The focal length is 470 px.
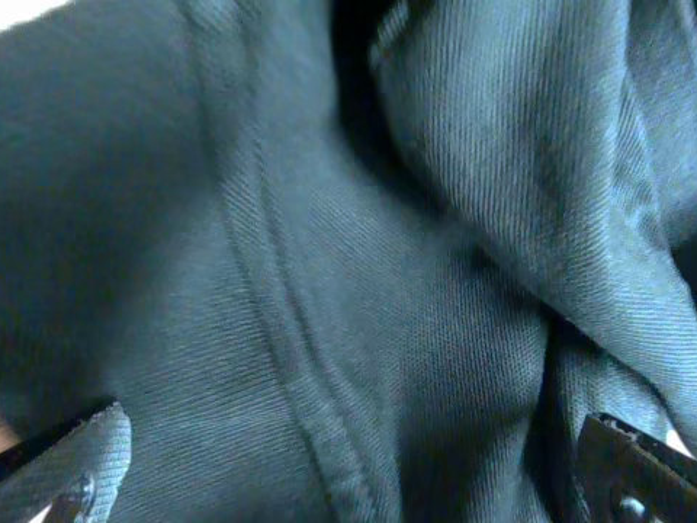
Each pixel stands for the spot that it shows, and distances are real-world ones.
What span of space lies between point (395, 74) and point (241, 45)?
3.2 cm

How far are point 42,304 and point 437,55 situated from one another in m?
0.091

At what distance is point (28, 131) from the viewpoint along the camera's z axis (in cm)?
8.6

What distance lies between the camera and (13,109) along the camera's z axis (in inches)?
3.35

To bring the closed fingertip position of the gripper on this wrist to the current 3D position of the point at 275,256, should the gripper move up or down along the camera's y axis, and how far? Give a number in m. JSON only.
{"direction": "up", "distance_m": 0.035}

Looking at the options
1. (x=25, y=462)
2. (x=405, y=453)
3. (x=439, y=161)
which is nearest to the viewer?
(x=25, y=462)

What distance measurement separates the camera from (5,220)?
0.284 feet

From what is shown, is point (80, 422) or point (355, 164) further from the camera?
point (355, 164)

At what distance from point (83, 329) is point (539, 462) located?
114 millimetres

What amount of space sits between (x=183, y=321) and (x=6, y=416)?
0.037 m

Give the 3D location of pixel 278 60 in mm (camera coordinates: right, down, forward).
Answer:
(-15, -43, 100)

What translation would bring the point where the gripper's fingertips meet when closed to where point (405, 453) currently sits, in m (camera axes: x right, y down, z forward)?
(0.015, 0.016, 0.028)

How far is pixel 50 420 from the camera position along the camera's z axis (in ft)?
0.312

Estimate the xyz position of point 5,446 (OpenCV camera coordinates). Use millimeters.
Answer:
(-67, 36, 92)

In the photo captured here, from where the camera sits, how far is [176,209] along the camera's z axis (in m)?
0.099

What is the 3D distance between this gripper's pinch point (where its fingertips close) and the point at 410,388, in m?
0.031

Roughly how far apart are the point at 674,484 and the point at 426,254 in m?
0.068

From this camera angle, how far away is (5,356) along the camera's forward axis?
0.295 ft

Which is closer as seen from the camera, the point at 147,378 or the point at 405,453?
the point at 147,378

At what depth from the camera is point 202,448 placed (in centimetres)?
10.7

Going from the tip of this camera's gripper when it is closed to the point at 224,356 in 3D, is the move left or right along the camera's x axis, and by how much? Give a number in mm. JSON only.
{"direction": "left", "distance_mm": 28}

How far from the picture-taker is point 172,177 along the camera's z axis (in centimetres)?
9.8

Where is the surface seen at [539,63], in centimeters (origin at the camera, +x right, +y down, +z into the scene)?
(3.9, -4.0, 9.5)

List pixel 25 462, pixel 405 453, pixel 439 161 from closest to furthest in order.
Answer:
pixel 25 462, pixel 439 161, pixel 405 453

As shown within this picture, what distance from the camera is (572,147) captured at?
0.095 meters

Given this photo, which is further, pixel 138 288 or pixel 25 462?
pixel 138 288

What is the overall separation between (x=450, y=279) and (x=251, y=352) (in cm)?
5.2
